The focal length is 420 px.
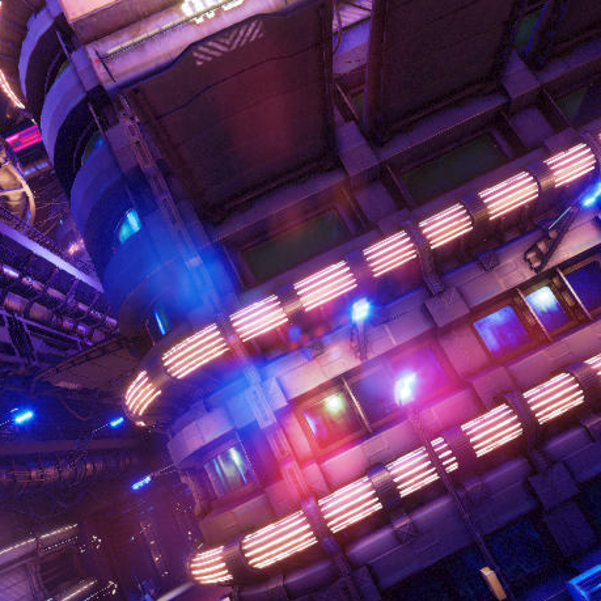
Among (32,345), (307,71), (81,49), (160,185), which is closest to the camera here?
(307,71)

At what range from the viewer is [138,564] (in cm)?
3812

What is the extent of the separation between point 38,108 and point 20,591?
30.1 m

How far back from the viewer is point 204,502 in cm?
1294

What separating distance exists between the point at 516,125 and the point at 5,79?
17.6 m

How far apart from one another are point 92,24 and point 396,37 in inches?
317

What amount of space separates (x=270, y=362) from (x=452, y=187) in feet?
23.5

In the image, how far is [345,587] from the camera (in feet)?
27.6

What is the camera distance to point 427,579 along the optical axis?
9.11m

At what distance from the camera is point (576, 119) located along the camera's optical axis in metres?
12.5

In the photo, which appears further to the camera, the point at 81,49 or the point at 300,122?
the point at 81,49

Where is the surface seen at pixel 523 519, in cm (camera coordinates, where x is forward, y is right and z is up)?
(918, 526, -517)

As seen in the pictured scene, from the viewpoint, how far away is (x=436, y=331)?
10.4m

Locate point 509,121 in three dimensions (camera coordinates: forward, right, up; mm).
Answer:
(12024, 5840, 4913)

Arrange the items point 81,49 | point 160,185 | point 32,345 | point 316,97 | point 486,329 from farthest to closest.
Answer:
point 32,345 → point 81,49 → point 160,185 → point 486,329 → point 316,97

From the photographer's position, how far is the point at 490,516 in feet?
28.9

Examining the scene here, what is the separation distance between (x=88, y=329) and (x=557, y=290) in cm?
2375

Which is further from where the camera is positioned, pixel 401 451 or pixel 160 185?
pixel 160 185

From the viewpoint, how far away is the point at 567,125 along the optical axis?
11879 mm

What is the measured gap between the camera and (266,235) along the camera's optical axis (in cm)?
1205

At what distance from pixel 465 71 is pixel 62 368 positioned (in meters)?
16.6

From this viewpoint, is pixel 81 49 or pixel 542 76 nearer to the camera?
pixel 542 76

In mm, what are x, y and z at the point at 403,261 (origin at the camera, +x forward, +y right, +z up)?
(10175, 2507, 902)
